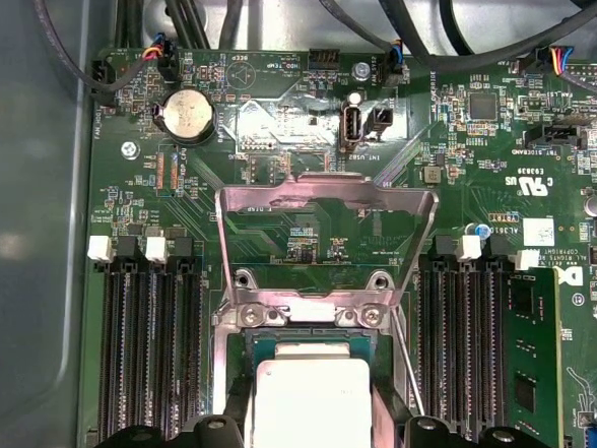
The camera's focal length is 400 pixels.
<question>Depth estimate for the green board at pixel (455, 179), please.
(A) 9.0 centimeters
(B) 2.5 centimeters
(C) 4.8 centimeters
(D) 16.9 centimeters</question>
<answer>(D)</answer>
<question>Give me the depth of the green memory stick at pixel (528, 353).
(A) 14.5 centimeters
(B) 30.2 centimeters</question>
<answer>(A)</answer>
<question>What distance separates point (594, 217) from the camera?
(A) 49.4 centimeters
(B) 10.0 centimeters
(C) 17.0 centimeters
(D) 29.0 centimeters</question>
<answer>(C)</answer>
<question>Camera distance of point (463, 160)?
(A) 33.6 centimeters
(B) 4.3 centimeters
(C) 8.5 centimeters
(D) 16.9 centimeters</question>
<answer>(D)</answer>
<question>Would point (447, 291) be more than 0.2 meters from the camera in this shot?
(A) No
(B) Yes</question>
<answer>(A)</answer>
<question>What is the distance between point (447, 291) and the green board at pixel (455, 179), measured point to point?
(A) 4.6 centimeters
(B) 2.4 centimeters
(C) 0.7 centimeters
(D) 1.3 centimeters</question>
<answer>(A)</answer>
